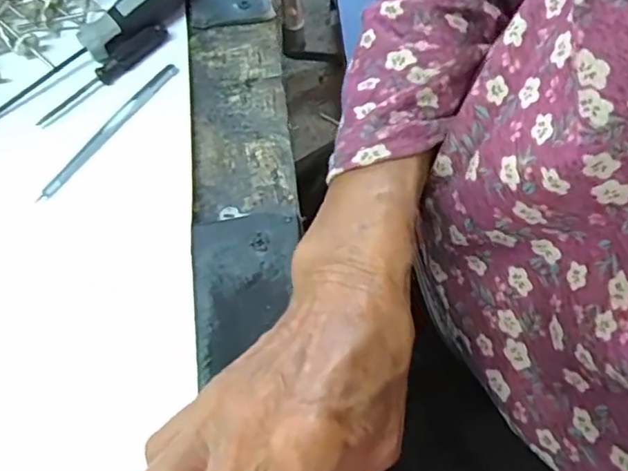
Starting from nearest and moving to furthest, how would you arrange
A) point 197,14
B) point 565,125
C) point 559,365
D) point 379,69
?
point 565,125 → point 559,365 → point 379,69 → point 197,14

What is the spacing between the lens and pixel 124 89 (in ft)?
1.10

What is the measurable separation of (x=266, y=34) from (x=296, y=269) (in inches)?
7.12

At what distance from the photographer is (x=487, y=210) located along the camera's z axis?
0.737ft

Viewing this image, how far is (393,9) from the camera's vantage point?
0.849 feet

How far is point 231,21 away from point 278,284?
0.18m

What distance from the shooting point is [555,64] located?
0.20 m

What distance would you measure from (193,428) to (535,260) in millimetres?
155

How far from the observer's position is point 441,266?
0.27 m

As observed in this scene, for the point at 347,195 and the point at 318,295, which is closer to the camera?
the point at 318,295

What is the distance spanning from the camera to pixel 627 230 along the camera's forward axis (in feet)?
0.66

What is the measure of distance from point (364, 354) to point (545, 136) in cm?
10.2

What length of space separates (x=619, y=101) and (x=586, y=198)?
4.0cm

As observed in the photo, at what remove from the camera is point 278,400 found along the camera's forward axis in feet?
0.57

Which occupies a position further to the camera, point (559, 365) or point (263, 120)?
point (263, 120)

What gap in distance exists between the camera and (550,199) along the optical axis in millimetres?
201

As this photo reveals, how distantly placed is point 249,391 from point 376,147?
0.372 ft

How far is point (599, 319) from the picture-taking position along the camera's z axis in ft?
0.67

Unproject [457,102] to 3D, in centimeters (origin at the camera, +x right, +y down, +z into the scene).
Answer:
(6.6, -6.1, 25.1)

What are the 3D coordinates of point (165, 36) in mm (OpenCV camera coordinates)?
(-91, -122, 333)

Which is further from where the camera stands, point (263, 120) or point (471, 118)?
point (263, 120)

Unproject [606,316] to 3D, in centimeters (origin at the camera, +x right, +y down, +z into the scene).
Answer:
(10.8, 3.0, 20.2)

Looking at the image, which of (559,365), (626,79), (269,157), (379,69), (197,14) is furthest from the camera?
(197,14)
